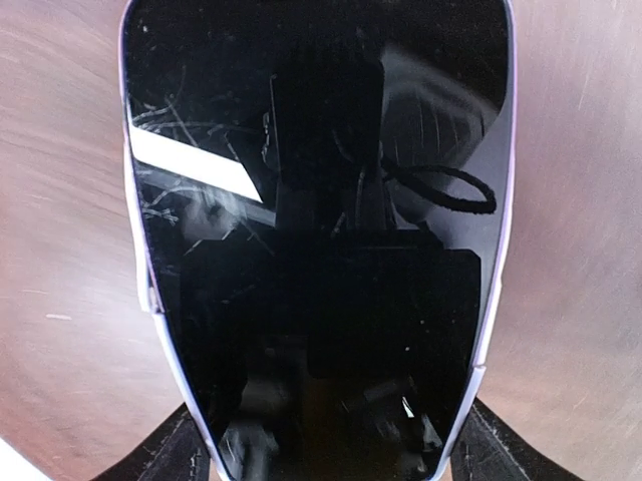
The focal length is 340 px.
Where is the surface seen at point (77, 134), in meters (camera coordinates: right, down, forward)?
(-0.136, -0.057, 0.146)

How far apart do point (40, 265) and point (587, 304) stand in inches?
12.61

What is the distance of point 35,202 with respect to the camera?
5.77 inches

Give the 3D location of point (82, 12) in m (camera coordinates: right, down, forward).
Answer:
(-0.152, -0.141, 0.142)

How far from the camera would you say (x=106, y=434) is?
154 mm

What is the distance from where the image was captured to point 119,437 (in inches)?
6.07

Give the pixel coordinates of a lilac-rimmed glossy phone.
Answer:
(316, 200)

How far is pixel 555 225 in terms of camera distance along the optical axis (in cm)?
15.4

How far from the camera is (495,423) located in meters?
0.069

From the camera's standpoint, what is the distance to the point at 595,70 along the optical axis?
0.495 feet

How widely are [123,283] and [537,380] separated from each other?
9.12 inches

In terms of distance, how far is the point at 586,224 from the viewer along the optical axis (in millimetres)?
155

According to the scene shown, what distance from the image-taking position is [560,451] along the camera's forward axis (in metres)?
0.162

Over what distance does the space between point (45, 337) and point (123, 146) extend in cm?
12.5

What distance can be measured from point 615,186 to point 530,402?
14.0 centimetres
